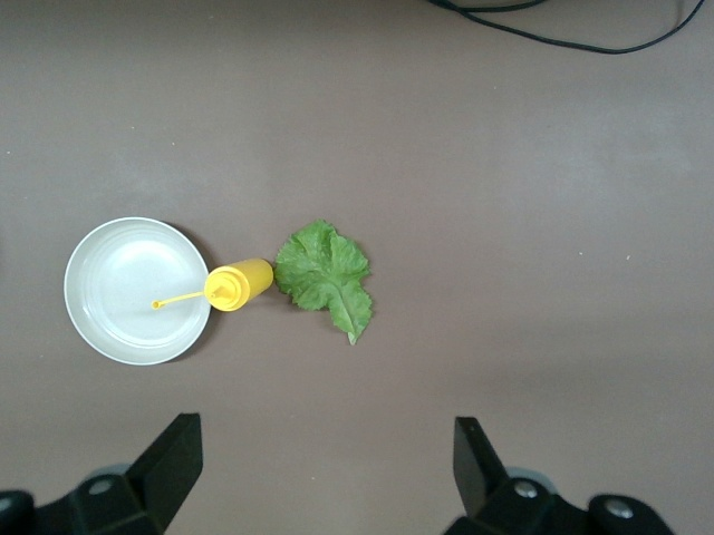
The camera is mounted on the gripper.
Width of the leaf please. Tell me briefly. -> Somewhere near 14.2 centimetres.
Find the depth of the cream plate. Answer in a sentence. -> It's about 58.5 centimetres away.
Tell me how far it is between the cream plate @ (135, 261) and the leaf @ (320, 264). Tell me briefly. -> Estimated: 25.4 centimetres.
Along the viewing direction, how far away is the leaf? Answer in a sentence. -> I'd say 57.5 centimetres.
